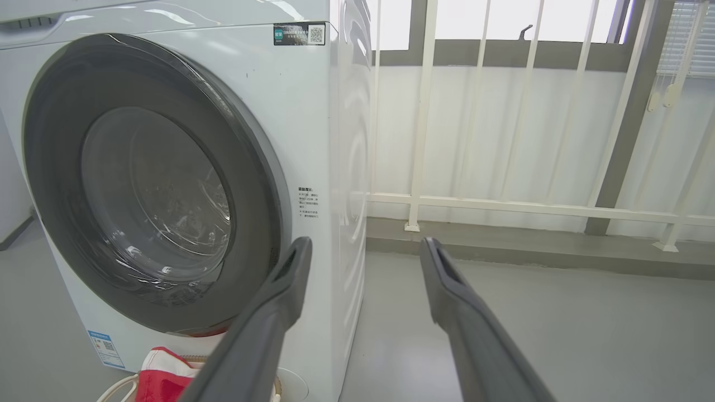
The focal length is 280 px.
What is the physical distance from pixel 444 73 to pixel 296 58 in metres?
0.949

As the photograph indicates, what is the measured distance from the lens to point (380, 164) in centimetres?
124.7

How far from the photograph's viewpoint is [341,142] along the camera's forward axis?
0.416 m

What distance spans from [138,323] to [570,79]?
155.7cm

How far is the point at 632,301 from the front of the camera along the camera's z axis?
34.63 inches

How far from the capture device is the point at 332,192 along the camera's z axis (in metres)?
0.400

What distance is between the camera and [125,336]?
1.864 feet

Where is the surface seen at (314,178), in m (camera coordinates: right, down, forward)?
(-0.056, -0.026, 0.385)

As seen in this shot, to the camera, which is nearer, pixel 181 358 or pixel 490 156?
pixel 181 358

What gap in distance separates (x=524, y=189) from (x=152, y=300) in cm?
134.9

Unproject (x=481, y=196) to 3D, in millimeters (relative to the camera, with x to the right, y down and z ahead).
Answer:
(579, -6, 1248)

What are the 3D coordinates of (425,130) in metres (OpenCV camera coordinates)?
(0.286, -0.270, 1.099)

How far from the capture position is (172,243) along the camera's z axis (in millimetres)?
529

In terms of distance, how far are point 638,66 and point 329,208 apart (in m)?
1.343

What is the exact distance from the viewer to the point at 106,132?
0.438 metres

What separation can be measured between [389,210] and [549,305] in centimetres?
70.7

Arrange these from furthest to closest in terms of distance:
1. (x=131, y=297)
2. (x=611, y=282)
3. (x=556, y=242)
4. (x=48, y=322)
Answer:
(x=556, y=242)
(x=611, y=282)
(x=48, y=322)
(x=131, y=297)

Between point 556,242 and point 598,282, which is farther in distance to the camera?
point 556,242

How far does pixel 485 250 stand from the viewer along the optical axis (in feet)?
3.838

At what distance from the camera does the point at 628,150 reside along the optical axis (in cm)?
107.8

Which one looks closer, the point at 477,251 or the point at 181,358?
the point at 181,358

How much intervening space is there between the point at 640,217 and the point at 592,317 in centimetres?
62.3

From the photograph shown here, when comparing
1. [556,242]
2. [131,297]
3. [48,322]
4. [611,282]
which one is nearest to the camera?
[131,297]
